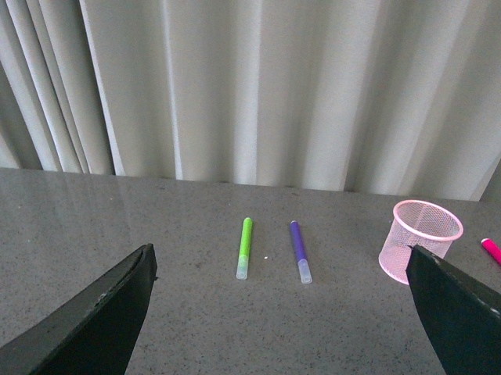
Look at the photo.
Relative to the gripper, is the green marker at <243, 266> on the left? yes
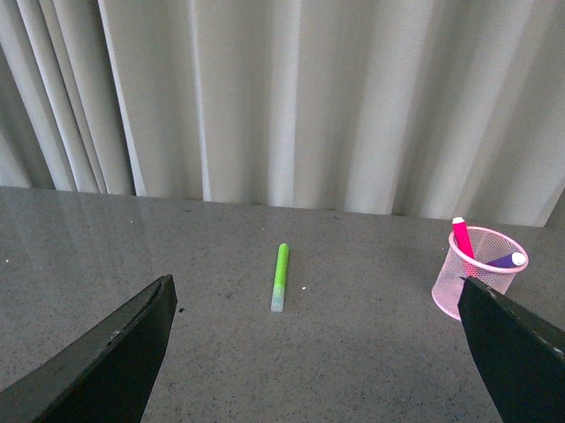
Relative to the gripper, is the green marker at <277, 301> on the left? yes
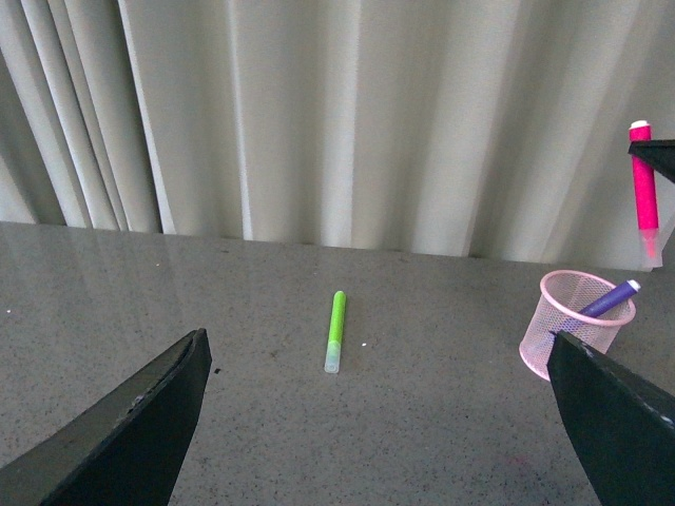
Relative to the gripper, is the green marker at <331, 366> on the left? yes
